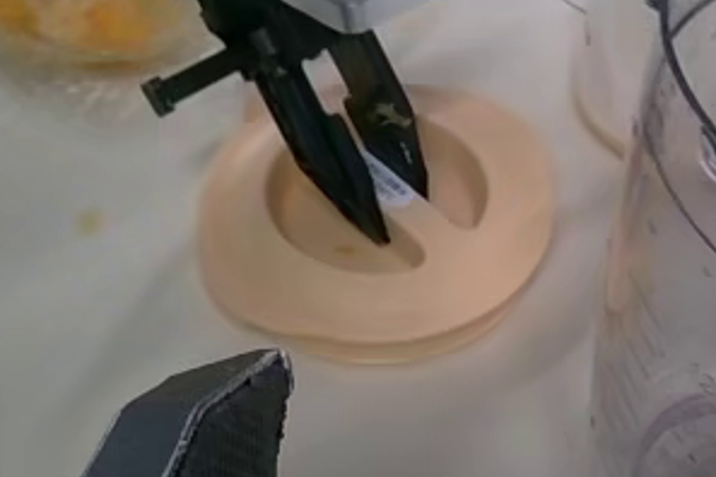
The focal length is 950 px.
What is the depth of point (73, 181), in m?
0.376
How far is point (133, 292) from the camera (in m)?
0.347
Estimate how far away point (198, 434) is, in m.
0.075
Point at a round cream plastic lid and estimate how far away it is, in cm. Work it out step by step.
Position in the image: (290, 268)
Opposite edges: (198, 225), (553, 225)
Apparent span = 553 - 198 = 355 px
Physical span: about 13.6 cm
Distance from the camera = focal length * physical span / apparent span = 950 * 13.6 / 355 = 36.4 cm
